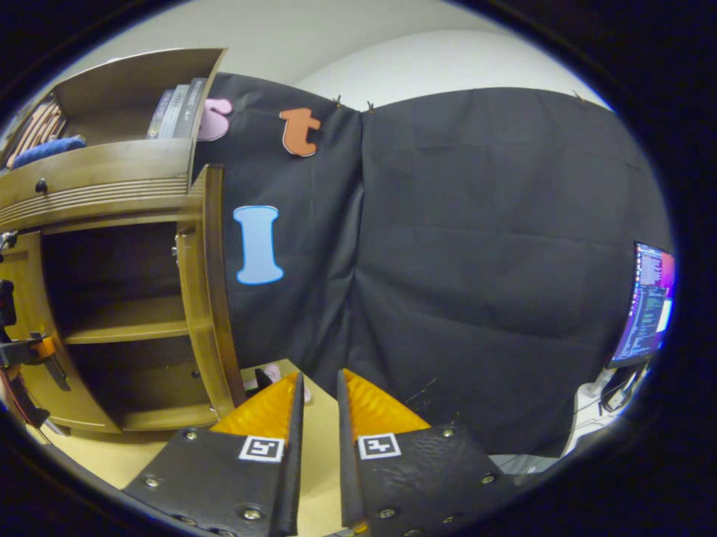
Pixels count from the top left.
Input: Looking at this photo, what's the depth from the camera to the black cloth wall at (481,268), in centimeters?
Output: 66.5 centimeters
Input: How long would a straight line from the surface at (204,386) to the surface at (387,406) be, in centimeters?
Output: 66.3 centimeters
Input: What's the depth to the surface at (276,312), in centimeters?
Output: 79.0 centimeters
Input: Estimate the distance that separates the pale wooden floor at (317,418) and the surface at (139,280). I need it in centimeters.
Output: 64.7 centimeters
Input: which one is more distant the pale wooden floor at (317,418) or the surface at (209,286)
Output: the pale wooden floor at (317,418)
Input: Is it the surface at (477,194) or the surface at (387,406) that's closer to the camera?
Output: the surface at (387,406)
